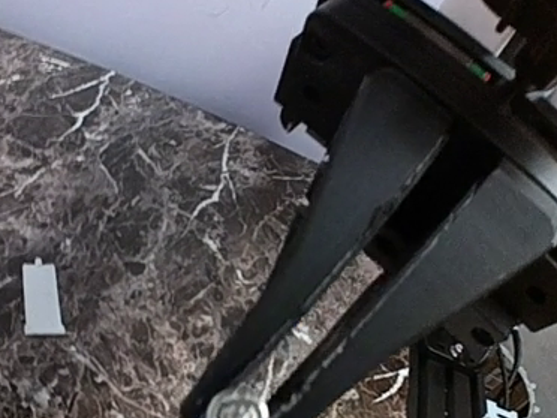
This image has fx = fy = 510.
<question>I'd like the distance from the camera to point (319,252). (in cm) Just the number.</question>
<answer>9.5</answer>
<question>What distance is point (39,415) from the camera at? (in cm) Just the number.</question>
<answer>25.7</answer>
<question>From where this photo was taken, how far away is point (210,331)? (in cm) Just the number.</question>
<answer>36.2</answer>
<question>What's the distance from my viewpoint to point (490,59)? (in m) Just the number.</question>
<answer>0.112</answer>
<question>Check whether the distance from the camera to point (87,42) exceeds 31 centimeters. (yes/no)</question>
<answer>yes</answer>
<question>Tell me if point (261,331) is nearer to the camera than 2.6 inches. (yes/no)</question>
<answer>no</answer>
